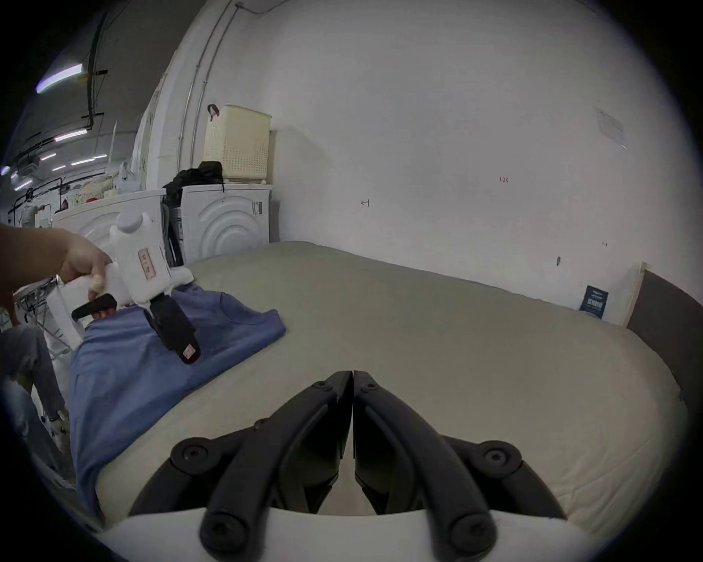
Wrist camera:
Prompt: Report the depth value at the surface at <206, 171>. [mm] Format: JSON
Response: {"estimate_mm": 779}

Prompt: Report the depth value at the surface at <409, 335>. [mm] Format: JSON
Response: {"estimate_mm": 401}

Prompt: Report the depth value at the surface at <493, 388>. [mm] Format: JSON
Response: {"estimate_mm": 256}

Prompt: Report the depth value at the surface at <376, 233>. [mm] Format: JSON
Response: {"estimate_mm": 1020}

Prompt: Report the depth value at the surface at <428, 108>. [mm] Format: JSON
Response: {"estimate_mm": 699}

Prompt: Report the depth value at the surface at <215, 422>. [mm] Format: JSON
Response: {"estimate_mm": 182}

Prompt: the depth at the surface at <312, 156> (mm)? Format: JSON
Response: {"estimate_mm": 1059}

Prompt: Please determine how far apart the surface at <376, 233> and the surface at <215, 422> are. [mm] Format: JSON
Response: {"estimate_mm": 979}

